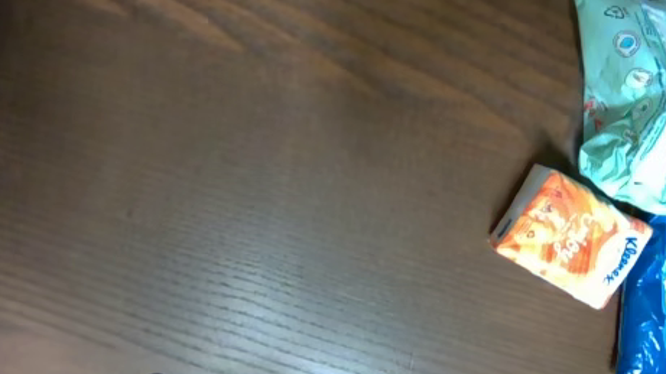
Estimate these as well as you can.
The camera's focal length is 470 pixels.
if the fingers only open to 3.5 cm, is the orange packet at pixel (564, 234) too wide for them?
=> Yes.
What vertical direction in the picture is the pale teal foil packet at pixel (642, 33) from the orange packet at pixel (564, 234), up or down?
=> Up.
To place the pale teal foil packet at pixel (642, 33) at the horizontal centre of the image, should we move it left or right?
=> Left.
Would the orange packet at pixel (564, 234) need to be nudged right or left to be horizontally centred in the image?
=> Left.
